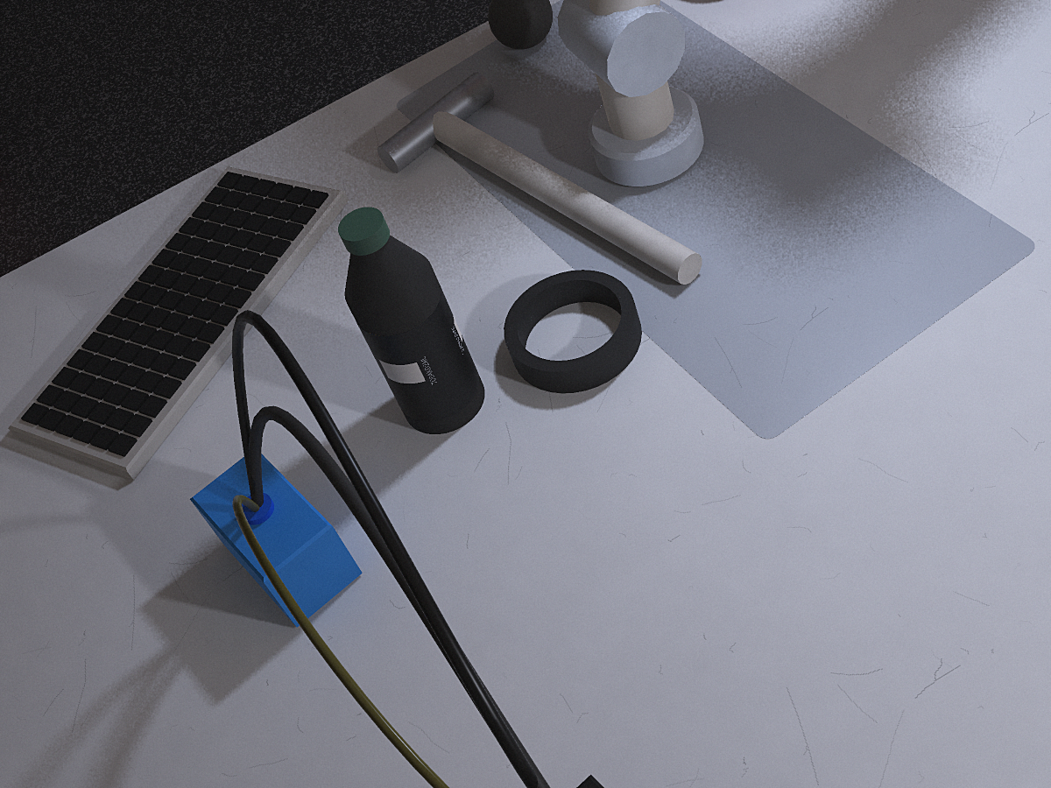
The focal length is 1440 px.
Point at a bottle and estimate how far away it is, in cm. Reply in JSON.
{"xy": [409, 327], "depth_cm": 93.5}
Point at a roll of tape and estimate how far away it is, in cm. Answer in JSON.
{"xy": [588, 364], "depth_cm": 99.2}
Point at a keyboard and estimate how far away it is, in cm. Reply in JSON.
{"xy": [177, 320], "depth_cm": 114.0}
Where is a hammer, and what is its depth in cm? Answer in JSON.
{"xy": [532, 178], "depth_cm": 112.9}
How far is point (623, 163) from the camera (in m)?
1.106
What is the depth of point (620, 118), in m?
1.096
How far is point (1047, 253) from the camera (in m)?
0.982
